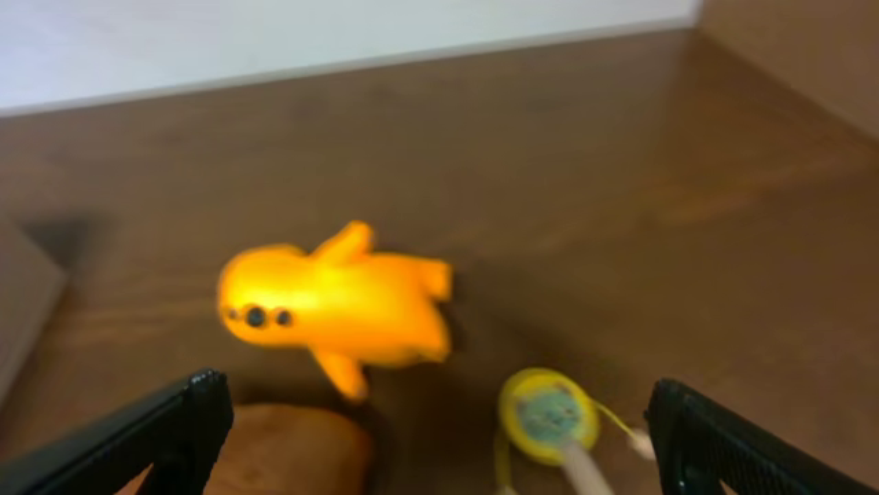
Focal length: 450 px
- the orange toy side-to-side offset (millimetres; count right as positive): -53
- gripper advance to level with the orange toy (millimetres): 138
